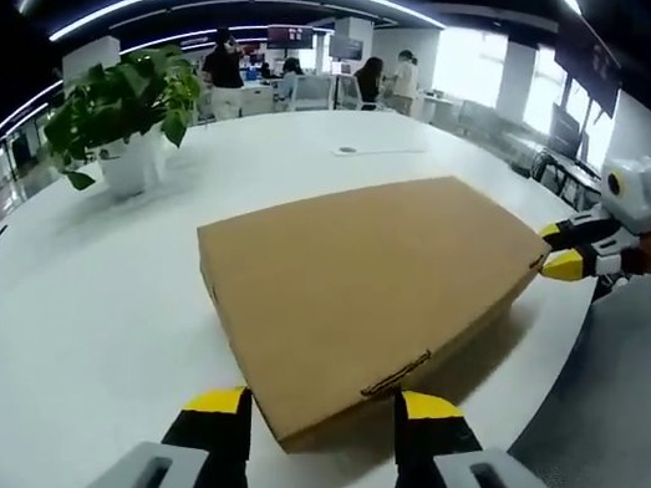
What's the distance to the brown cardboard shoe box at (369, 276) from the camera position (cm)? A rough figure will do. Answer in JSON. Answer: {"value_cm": 15}
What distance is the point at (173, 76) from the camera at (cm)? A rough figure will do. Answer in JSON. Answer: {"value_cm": 38}
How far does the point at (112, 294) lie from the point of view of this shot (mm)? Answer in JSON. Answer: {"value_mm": 232}
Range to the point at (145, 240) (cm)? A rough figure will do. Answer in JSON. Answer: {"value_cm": 31}
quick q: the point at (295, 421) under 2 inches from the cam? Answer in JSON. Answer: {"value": false}
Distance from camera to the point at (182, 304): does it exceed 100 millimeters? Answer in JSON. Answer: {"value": true}
